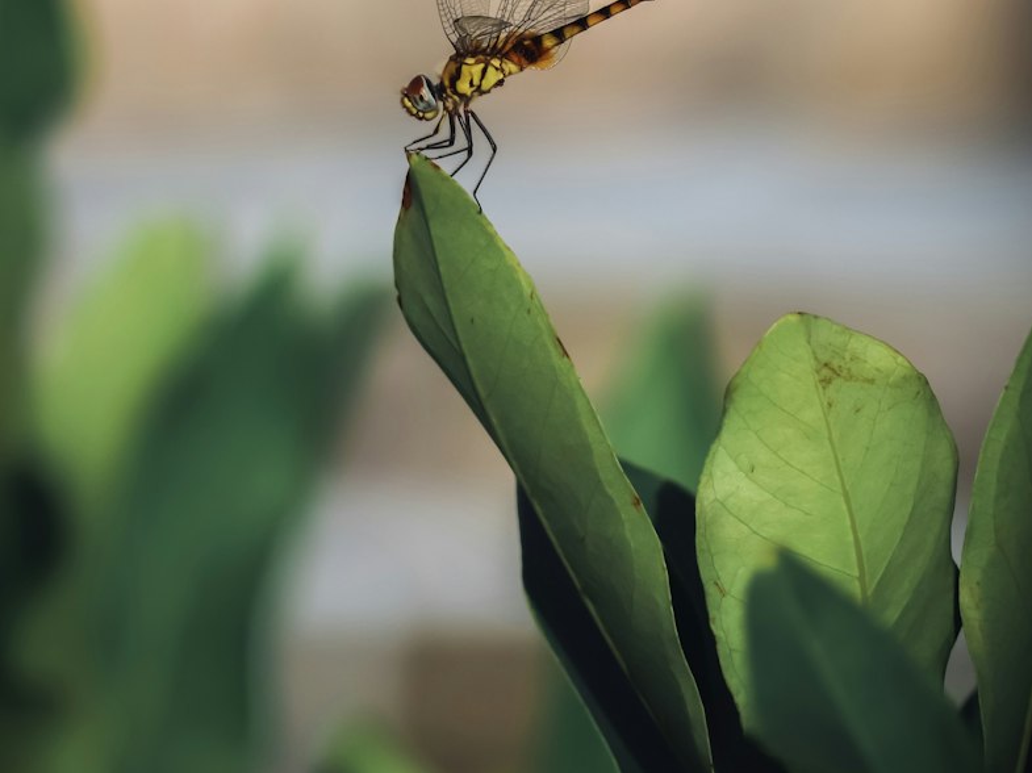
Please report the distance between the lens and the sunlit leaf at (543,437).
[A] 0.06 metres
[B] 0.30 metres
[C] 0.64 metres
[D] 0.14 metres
[B] 0.30 metres
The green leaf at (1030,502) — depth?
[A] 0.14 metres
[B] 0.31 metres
[B] 0.31 metres
